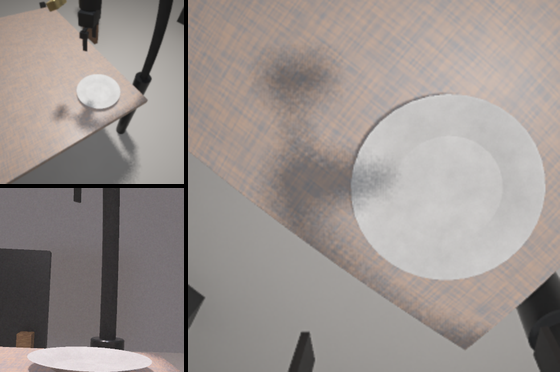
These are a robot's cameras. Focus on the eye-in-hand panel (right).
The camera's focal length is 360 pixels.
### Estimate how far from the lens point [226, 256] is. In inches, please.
approx. 53in

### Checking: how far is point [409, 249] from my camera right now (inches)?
approx. 17in

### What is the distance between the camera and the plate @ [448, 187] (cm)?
approx. 41cm

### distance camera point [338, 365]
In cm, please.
approx. 146cm

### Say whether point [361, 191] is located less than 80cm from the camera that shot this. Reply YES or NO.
YES

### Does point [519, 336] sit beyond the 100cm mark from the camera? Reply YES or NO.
YES

